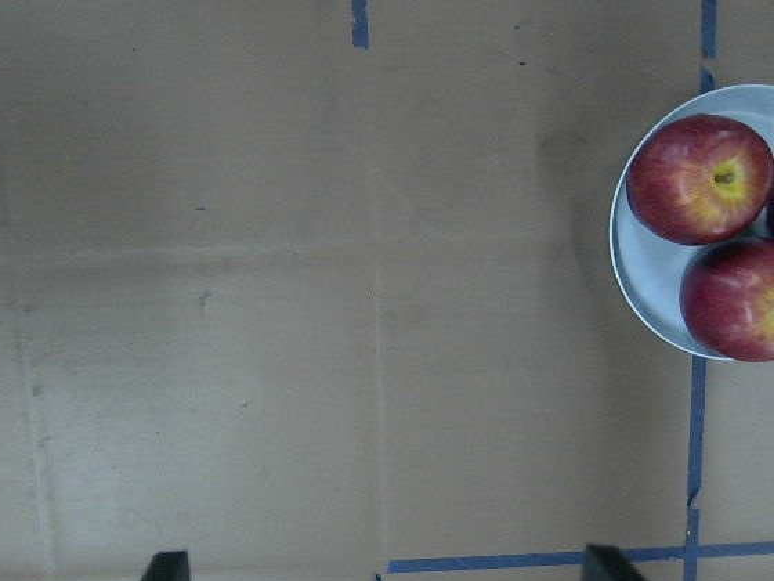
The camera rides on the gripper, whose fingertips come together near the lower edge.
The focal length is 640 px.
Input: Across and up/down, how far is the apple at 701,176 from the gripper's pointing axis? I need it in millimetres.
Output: right 199, up 127
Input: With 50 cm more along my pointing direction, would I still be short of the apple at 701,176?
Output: nope
